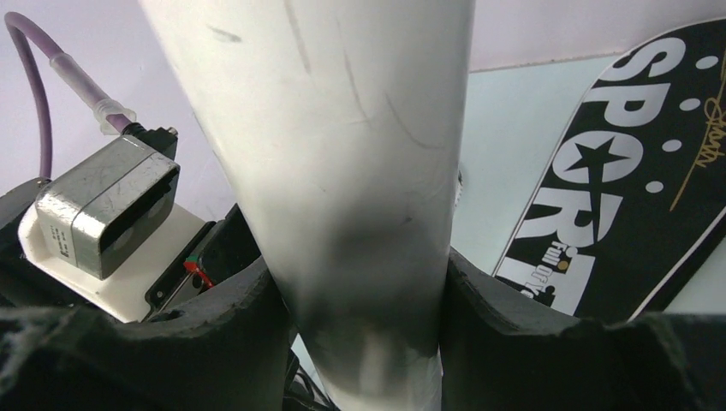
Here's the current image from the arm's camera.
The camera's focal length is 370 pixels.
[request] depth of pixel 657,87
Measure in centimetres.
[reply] Around 49.1 centimeters.
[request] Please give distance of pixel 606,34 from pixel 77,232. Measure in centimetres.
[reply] Somewhere around 74.9 centimeters.
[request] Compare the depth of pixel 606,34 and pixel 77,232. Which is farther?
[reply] Pixel 606,34 is deeper.
